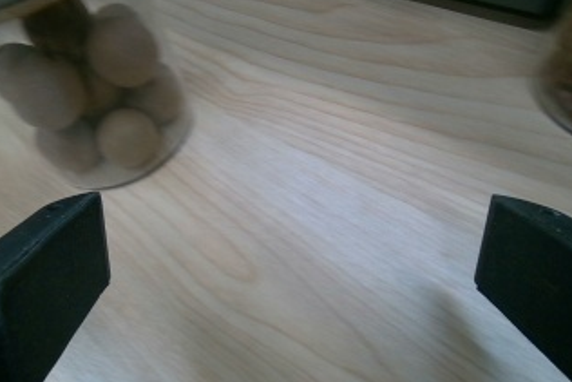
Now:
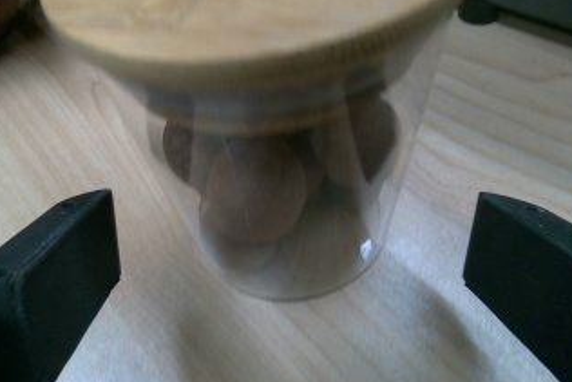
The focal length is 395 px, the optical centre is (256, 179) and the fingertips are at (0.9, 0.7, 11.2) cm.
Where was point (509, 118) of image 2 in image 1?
[293, 41]
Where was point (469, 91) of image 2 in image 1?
[268, 26]
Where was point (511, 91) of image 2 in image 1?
[299, 22]
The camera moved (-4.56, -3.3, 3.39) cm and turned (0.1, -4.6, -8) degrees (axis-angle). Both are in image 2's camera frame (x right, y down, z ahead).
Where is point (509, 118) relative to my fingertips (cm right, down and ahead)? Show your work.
Match in image 1: (293, 41)
Lens distortion: small
Without the rotation = (293, 41) rotated by (-0.1, 4.6, 8) degrees = (344, 49)
Disparity in x = 344 - 509 = -165 px
Pixels from centre = 344 - 256 = 88 px
Depth = (focal length * move right - pixels from centre * move ahead) / disparity = (395 * (-4.56) - 88 * 3.39) / (-165) = (-1801.2 - 298.32) / (-165) = -2099.52 / (-165) = 12.7 cm
Right of the camera = (x - centre x) * depth / focal length = (509 - 256) * 12.7 / 395 = 8.1 cm
Down from the camera = (y - centre y) * depth / focal length = (118 - 179) * 12.7 / 395 = -2.0 cm
From the fingertips = (right, down, depth) - fingertips = (8.1, -2.0, 12.7) - (0.9, 0.7, 11.2) = (7.2, -2.7, 1.5) cm
Would closing now pinch that exact spot? no
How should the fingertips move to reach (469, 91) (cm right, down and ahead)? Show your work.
Match in image 1: (268, 26)
Lens distortion: small
Without the rotation = (268, 26) rotated by (-0.1, 4.6, 8) degrees = (321, 31)
Disparity in x = 321 - 469 = -148 px
Pixels from centre = 321 - 256 = 65 px
Depth = (focal length * move right - pixels from centre * move ahead) / disparity = (395 * (-4.56) - 65 * 3.39) / (-148) = (-1801.2 - 220.35) / (-148) = -2021.55 / (-148) = 13.7 cm
Right of the camera = (x - centre x) * depth / focal length = (469 - 256) * 13.7 / 395 = 7.4 cm
Down from the camera = (y - centre y) * depth / focal length = (91 - 179) * 13.7 / 395 = -3.1 cm
From the fingertips = (right, down, depth) - fingertips = (7.4, -3.1, 13.7) - (0.9, 0.7, 11.2) = (6.5, -3.8, 2.5) cm
Would closing now pinch that exact spot? no
